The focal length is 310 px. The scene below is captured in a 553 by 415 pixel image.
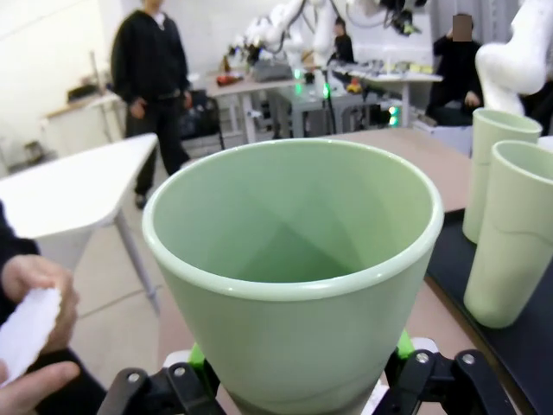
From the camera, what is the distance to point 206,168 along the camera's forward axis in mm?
110

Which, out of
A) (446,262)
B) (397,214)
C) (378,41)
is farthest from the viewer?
(378,41)

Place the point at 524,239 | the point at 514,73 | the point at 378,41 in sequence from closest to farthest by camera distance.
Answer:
the point at 524,239, the point at 514,73, the point at 378,41

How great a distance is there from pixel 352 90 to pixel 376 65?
328 mm

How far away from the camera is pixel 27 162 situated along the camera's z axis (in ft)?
12.670

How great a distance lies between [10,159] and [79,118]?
2102mm

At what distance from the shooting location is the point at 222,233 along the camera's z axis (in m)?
0.123

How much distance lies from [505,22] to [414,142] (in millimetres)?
2993

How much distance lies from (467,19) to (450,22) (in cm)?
95.8

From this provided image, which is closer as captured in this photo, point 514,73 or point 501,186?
point 501,186

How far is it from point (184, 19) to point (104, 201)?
4513 millimetres

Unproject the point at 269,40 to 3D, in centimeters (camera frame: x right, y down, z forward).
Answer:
(-4.4, -109.2, 179.1)

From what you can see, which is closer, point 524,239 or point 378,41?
point 524,239

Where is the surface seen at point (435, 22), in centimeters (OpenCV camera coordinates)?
(204.7, -243.1, 314.4)

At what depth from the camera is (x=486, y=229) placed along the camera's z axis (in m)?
0.218

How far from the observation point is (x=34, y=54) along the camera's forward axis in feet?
10.231

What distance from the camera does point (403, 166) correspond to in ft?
0.320

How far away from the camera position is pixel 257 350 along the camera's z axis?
0.068 meters

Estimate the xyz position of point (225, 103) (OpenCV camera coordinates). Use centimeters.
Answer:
(-55.7, -119.8, 328.1)

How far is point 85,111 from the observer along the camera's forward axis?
305.9 cm

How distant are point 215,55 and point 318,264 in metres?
4.908

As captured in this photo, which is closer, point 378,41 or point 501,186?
point 501,186

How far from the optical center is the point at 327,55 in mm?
1805
